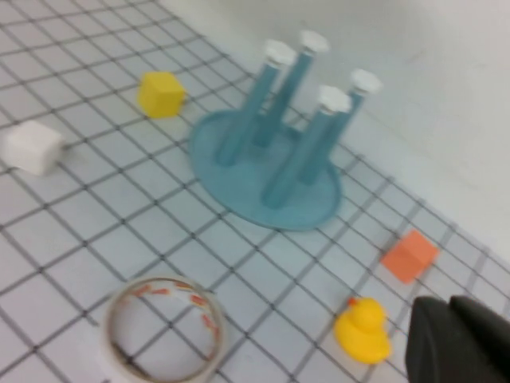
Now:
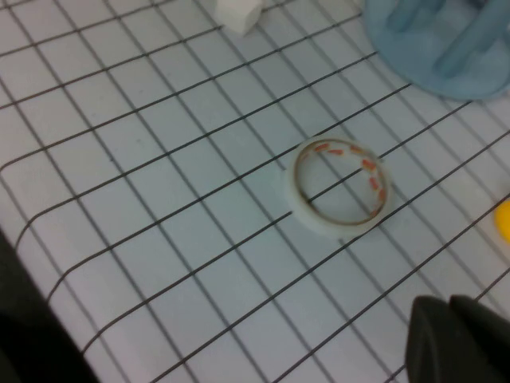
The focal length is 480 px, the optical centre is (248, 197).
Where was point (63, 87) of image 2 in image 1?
out of view
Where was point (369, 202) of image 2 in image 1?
[203, 344]
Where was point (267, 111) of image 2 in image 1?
[73, 257]
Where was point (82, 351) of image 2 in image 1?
out of view
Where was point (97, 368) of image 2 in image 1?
out of view
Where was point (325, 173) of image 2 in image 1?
[149, 320]
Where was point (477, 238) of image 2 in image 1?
[325, 361]
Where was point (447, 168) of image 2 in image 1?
[282, 289]
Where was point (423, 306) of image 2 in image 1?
on the gripper
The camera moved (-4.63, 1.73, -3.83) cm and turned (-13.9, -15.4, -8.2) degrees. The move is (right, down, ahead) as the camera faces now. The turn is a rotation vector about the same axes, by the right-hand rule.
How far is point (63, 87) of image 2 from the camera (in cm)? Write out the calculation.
Same point in image 1: out of view, so can't triangulate
Estimated depth ≈ 40.0 cm
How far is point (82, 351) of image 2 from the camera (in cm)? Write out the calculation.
Same point in image 1: out of view, so can't triangulate
Estimated depth ≈ 33.3 cm
